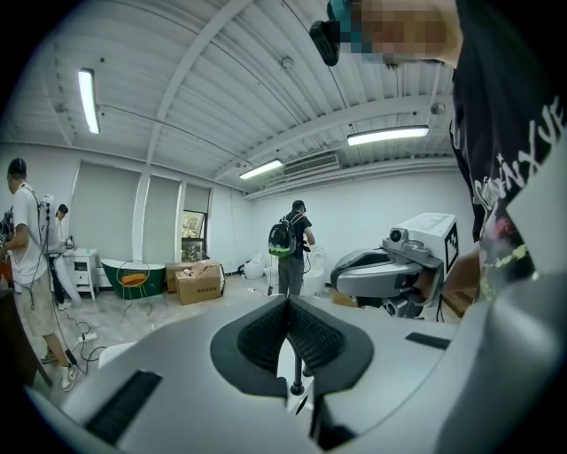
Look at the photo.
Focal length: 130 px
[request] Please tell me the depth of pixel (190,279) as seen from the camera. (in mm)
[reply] 1957
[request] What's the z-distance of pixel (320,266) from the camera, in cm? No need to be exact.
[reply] 289
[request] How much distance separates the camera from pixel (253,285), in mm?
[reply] 3129
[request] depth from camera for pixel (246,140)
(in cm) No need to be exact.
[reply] 220
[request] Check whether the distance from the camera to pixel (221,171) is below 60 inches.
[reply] No.
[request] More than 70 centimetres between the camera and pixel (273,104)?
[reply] Yes.
